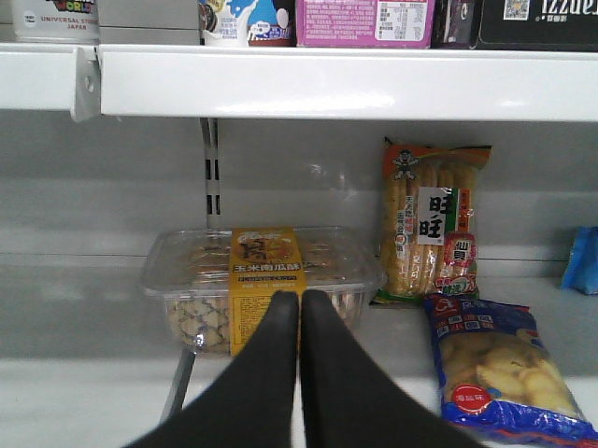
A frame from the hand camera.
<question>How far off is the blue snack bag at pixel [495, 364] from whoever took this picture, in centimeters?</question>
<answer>It's about 41.8 cm away.</answer>
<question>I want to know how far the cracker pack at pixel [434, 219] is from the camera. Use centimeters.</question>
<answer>Looks like 57.0 cm.</answer>
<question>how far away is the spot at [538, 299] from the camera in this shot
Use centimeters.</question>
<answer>The spot at [538, 299] sits about 60.7 cm away.</answer>
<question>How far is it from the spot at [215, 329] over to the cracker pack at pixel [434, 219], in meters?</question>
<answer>Close to 0.294 m.</answer>
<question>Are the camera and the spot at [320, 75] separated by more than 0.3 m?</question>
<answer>no</answer>
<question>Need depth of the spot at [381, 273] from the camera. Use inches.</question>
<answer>That's 18.6 in.</answer>
